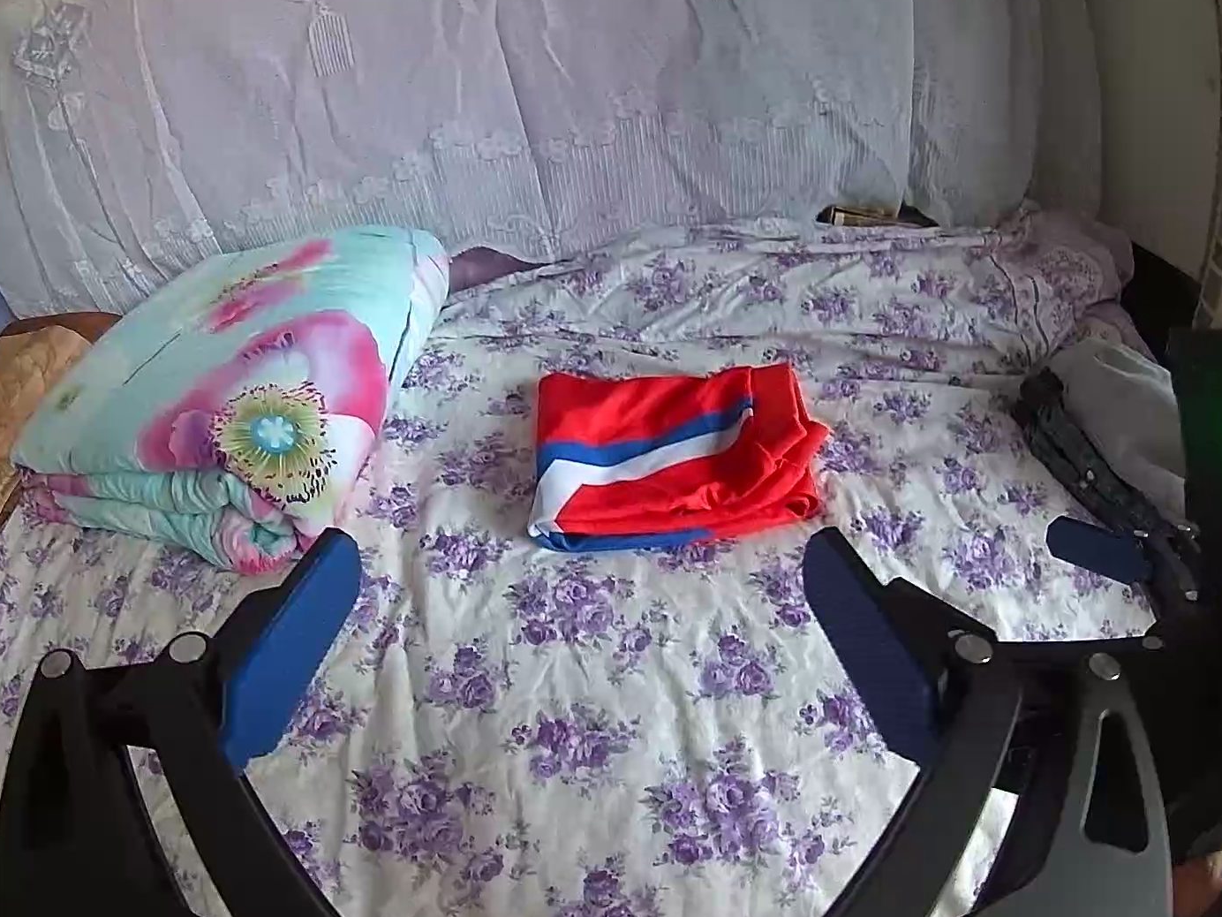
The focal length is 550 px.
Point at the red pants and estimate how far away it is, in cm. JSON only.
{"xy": [677, 453], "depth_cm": 41.2}
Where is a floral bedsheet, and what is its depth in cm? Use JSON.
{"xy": [584, 687], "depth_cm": 28.1}
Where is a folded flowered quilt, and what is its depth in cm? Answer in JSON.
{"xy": [230, 413], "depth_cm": 32.7}
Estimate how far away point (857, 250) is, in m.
0.552
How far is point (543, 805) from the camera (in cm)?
21.9
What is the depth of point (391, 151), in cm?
58.3
